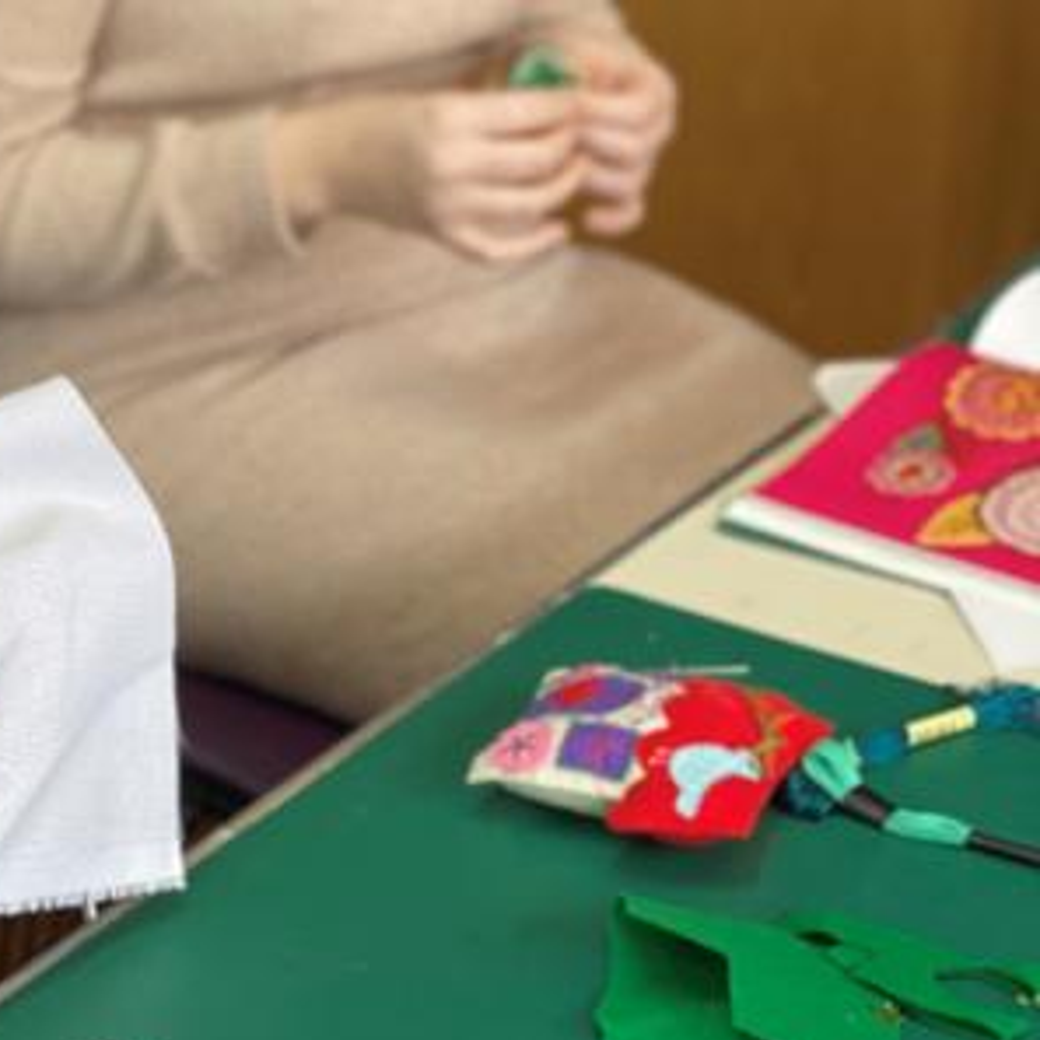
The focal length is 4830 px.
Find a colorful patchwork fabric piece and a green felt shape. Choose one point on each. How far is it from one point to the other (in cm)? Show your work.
Colorful patchwork fabric piece: at (653, 751), depth ≈ 185.4 cm
Green felt shape: at (751, 999), depth ≈ 172.7 cm
Difference across the image ≈ 8.9 cm
Depth difference = 185.4 - 172.7 = 12.7 cm
Distance = √(difference across the image² + depth difference²) = √(8.9² + 12.7²) = 15.5 cm
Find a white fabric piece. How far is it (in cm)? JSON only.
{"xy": [15, 744], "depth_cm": 185.4}
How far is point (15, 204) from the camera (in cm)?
231.4
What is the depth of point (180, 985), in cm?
179.0
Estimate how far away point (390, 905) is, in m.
1.831
